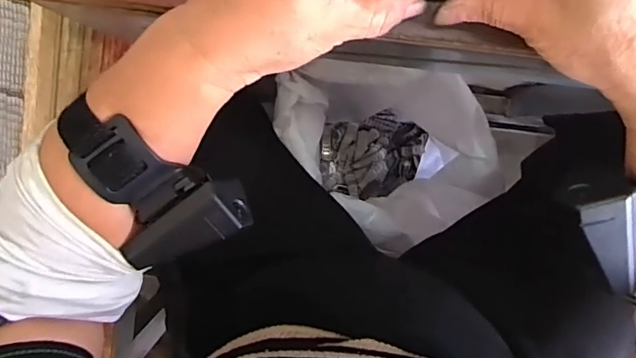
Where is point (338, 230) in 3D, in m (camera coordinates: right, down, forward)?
(0.024, 0.060, 0.569)

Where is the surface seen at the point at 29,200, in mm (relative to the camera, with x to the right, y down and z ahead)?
(-146, 11, 246)

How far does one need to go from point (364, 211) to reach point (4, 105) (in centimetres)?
40.6

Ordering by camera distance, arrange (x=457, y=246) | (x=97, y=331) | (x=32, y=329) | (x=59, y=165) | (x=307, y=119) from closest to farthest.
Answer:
(x=59, y=165) < (x=32, y=329) < (x=97, y=331) < (x=457, y=246) < (x=307, y=119)

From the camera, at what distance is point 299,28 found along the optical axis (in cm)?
22.0

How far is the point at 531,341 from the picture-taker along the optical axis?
446mm

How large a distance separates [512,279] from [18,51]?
490mm

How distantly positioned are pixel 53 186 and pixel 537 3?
0.807 ft

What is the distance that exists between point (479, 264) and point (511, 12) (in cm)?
32.5

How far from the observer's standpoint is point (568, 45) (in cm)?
21.7

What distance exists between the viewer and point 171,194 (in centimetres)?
25.9

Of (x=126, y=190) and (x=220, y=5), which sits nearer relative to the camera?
(x=220, y=5)

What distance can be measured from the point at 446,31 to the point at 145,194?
7.20 inches

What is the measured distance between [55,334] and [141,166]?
0.384 feet

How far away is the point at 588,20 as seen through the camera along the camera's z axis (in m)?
0.205

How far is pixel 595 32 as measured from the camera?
206 mm

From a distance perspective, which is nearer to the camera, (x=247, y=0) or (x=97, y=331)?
(x=247, y=0)

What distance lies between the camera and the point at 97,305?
276 mm

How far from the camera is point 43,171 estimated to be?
0.241 metres

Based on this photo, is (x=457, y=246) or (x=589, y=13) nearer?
(x=589, y=13)

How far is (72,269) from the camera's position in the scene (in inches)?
10.19

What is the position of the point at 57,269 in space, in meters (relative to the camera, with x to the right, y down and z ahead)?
(-0.136, 0.047, 0.255)

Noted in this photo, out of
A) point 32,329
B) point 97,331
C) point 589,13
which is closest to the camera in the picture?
point 589,13
